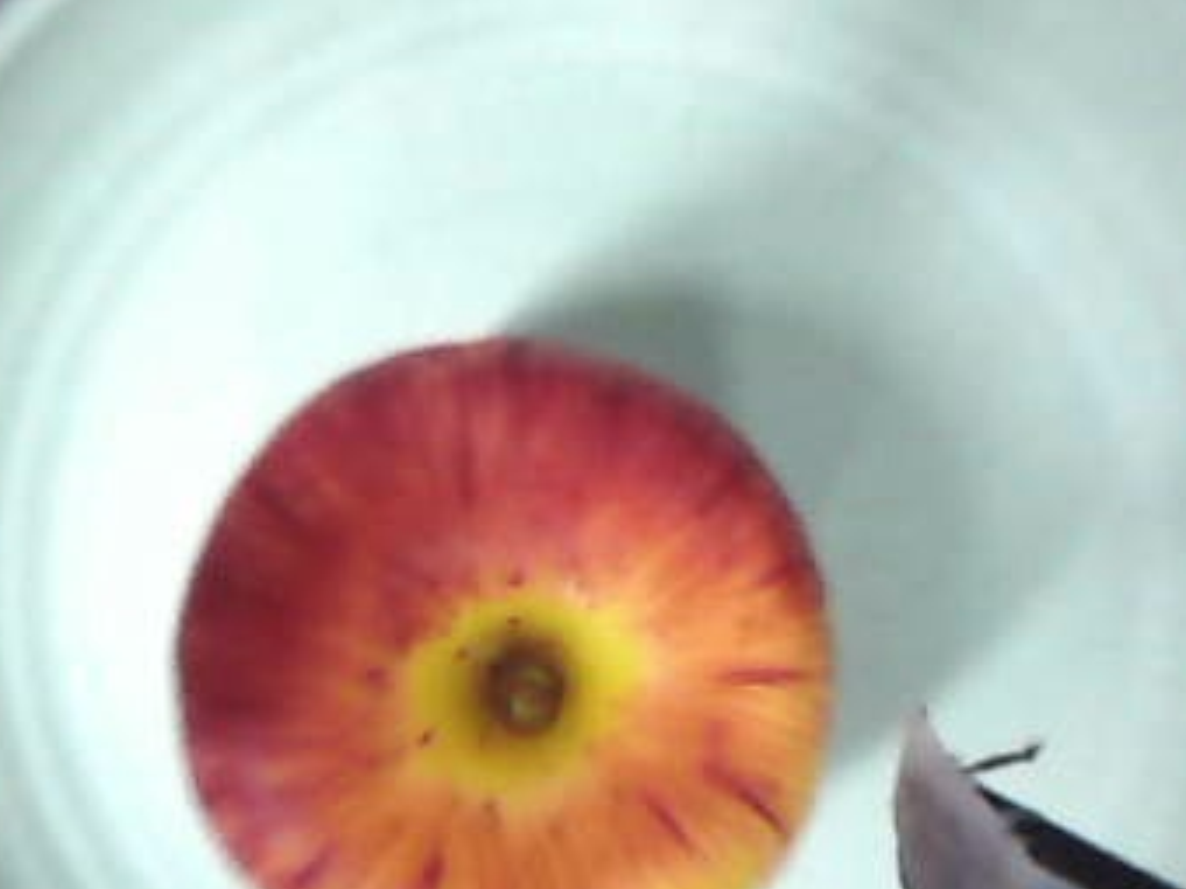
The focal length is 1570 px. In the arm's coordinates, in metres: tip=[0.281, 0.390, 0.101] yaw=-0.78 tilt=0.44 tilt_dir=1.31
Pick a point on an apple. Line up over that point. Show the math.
Apple: at (505, 673)
Going straight down, the gripper lands at: (412, 758)
Offset right in the image ≈ 0.009 m
Offset up in the image ≈ 0.009 m
Image right, in the arm's axes = (cos(yaw), sin(yaw)) = (cos(-0.78), sin(-0.78)) = (0.711, -0.703)
Image up, in the arm's axes = (-sin(yaw), cos(yaw)) = (0.703, 0.711)
Move = offset right × image right + offset up × image up = 0.009 × (0.711, -0.703) + 0.009 × (0.703, 0.711) = (0.013, 0.000) m
New position = tip + move = (0.281, 0.390) + (0.013, 0.000) = (0.294, 0.390) m
Length of the move = √(0.013² + 0.000²) = 0.013 m
Lined up to begin with (within 0.02 m)? 0.013 < 0.02, so yes
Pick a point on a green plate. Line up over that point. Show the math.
Green plate: at (99, 183)
Going straight down, the gripper lands at: (412, 758)
Offset right in the image ≈ -0.053 m
Offset up in the image ≈ 0.068 m
Image right, in the arm's axes = (cos(yaw), sin(yaw)) = (cos(-0.78), sin(-0.78)) = (0.711, -0.703)
Image up, in the arm's axes = (-sin(yaw), cos(yaw)) = (0.703, 0.711)
Move = offset right × image right + offset up × image up = -0.053 × (0.711, -0.703) + 0.068 × (0.703, 0.711) = (0.010, 0.086) m
New position = tip + move = (0.281, 0.390) + (0.010, 0.086) = (0.291, 0.476) m
Length of the move = √(0.010² + 0.086²) = 0.087 m
Lined up to begin with (within 0.02 m)? 0.087 ≥ 0.02, so no
